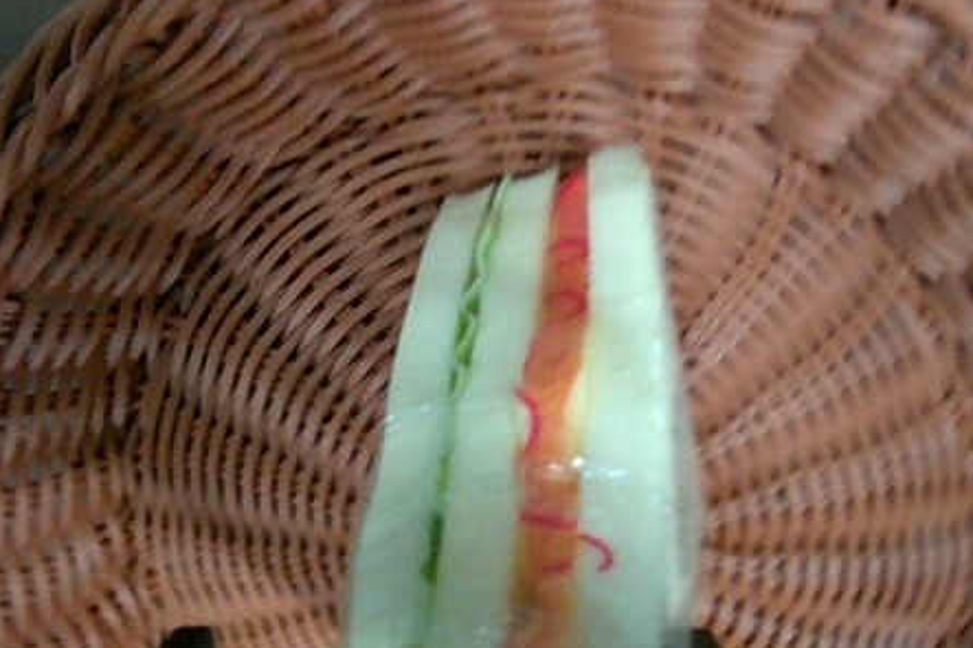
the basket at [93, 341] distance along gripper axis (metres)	0.05
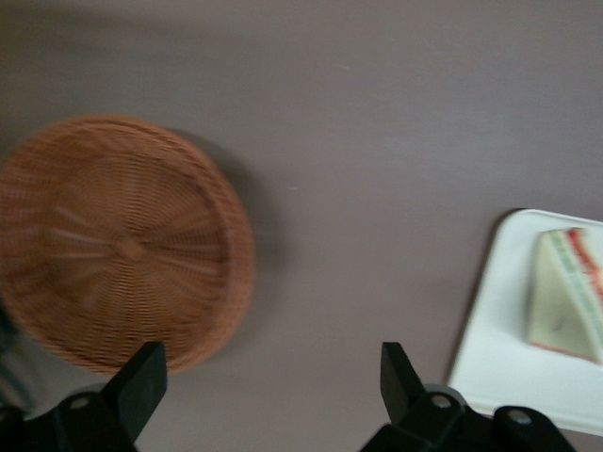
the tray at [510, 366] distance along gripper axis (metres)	0.27
